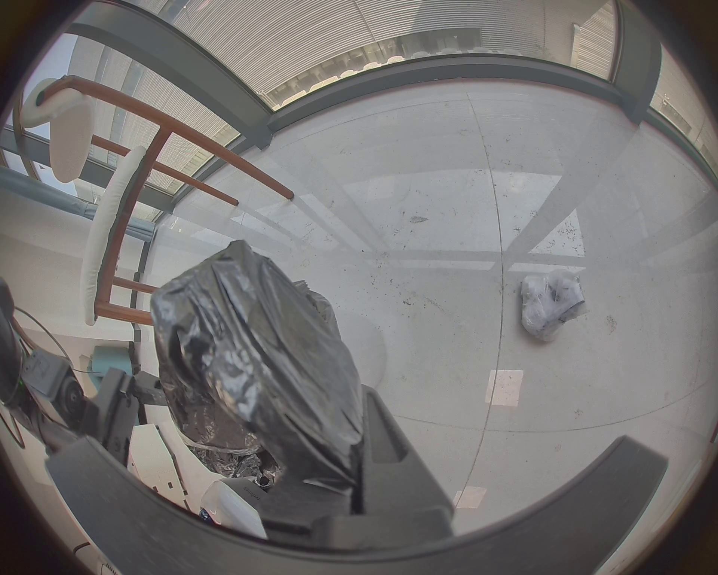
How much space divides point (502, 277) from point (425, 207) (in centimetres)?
20.5

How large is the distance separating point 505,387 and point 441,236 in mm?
305

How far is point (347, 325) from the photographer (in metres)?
0.407

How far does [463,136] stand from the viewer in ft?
1.159

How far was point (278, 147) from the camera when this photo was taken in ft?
2.115

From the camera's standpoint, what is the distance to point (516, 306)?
0.920 feet

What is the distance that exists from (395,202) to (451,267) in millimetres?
189

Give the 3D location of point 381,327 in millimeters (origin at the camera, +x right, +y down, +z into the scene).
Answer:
(46, 77, 378)

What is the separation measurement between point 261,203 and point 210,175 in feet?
2.637

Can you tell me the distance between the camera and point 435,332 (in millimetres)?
336

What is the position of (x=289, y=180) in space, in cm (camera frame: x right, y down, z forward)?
(-22.6, -35.6, 56.8)

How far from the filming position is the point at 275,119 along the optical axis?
61.6 centimetres

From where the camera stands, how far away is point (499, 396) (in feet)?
0.880

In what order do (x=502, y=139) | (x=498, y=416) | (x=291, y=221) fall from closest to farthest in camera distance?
(x=498, y=416)
(x=502, y=139)
(x=291, y=221)

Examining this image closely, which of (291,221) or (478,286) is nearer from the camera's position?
(478,286)

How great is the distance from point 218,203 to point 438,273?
1.019 meters

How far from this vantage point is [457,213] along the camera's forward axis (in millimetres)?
346

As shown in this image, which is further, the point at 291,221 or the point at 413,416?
the point at 291,221

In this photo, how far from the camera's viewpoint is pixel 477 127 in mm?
340

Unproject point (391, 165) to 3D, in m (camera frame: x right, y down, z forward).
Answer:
(0.082, -0.302, 0.422)

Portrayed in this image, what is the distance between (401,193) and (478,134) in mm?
258

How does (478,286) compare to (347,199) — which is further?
(347,199)

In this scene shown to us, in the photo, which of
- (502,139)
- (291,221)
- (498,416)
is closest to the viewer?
(498,416)
